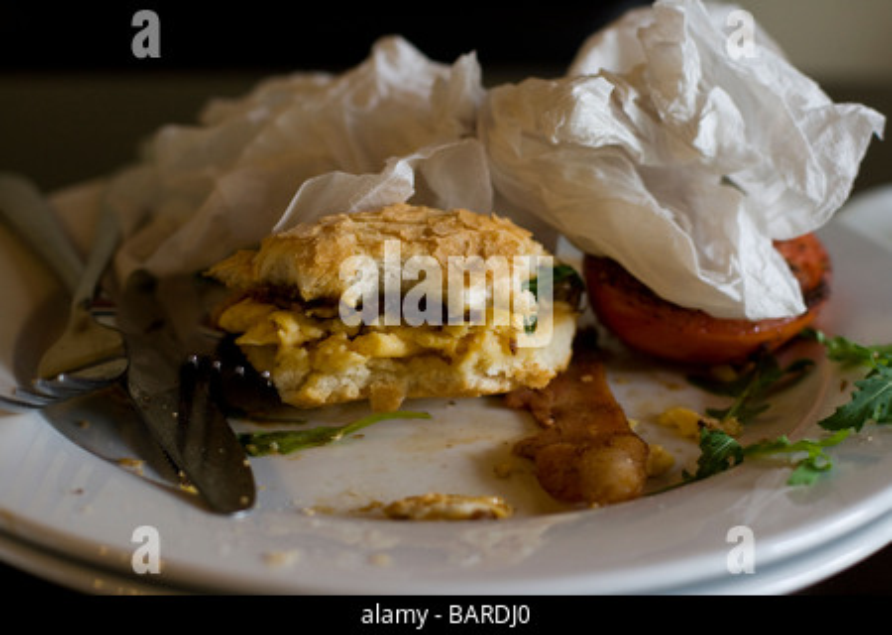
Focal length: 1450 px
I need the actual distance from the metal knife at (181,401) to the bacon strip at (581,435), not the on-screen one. About 11.0 centimetres, straight-line.
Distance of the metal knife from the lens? Around 39.6 centimetres.
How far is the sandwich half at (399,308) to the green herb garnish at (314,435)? Best guess: 4.2 centimetres.
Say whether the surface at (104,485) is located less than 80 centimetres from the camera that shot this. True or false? True.
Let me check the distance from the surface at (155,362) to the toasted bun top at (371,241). Approximately 7.2 centimetres.
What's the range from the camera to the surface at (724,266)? Depth: 43.2 centimetres.
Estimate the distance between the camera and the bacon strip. Roughly 39.6 centimetres from the viewpoint.
